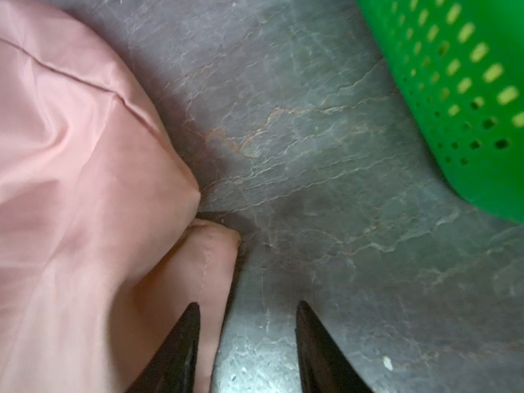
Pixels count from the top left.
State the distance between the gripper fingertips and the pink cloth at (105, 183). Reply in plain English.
The gap from the gripper tips to the pink cloth at (105, 183) is around 0.09 m.
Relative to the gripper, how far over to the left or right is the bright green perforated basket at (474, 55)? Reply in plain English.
Lining my fingers up with the bright green perforated basket at (474, 55) takes a sideways move of 0.07 m right.
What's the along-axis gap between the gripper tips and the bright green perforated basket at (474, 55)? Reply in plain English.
The axial distance from the jaws to the bright green perforated basket at (474, 55) is 0.02 m.
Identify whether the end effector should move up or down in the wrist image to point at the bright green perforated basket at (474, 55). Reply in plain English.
The gripper, to aim squarely at the bright green perforated basket at (474, 55), must move in the image up.
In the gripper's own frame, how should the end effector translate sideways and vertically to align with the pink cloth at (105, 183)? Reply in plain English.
The in-plane displacement from the gripper axis to the pink cloth at (105, 183) amounts to 0.07 m left and 0.04 m up.
